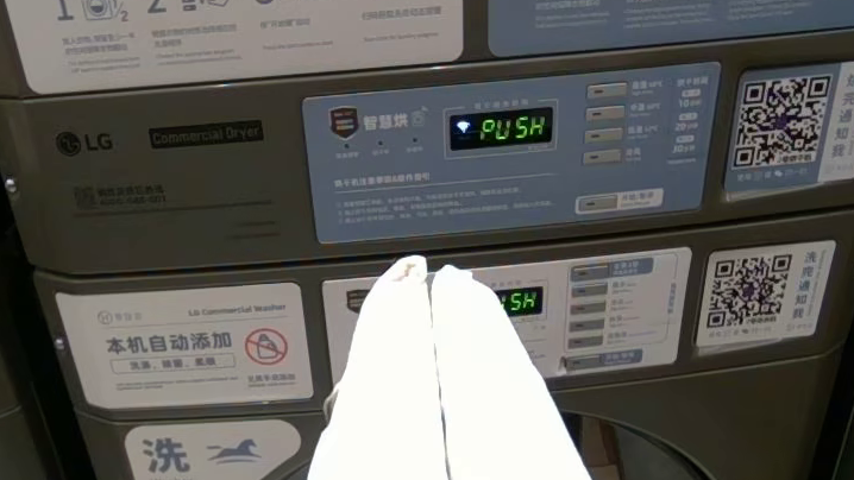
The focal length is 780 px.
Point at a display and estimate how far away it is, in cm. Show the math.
Pixel: (496, 127)
Endpoints: (450, 133), (551, 124)
Size in the image = √((551 - 450)² + (133 - 124)²) = 101 px
Actual size ≈ 6.9 cm
Distance = focal length · actual size / size in the image = 780 · 6.9 / 101 = 53.3 cm
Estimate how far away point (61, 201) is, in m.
0.541
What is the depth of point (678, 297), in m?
0.601
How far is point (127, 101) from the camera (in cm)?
50.5
